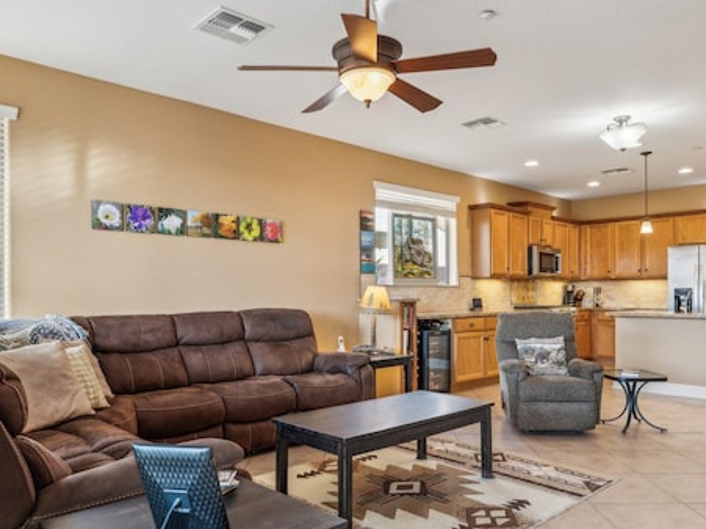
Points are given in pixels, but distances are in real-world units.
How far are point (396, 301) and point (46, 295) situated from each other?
11.0 feet

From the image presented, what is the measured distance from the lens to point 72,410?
295 centimetres

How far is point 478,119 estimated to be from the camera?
515cm

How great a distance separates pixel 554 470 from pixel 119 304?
3.45 m

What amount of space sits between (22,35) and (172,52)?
35.3 inches

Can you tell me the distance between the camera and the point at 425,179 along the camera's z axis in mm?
6937

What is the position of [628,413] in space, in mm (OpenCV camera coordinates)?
(2379, 1292, 4547)

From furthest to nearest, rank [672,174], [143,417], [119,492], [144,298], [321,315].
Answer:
[672,174] → [321,315] → [144,298] → [143,417] → [119,492]

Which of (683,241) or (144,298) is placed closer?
(144,298)

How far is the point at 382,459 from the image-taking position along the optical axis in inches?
149

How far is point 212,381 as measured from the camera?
4191 mm

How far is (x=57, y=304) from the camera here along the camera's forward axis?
3967 mm

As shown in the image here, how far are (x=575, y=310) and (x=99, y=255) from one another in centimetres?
728

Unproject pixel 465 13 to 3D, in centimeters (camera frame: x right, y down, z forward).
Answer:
(66, -146, 321)

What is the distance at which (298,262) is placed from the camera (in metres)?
5.46

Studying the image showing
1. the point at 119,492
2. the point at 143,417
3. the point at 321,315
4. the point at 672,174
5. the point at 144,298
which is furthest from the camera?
the point at 672,174

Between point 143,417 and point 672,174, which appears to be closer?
point 143,417

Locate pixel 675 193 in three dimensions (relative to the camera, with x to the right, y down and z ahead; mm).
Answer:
(5095, -1115, 8480)

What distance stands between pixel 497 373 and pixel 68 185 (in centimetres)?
538

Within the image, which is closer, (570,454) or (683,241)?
(570,454)

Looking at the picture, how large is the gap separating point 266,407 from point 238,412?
0.22 metres

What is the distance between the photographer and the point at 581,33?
3443 mm

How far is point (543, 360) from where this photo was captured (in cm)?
480
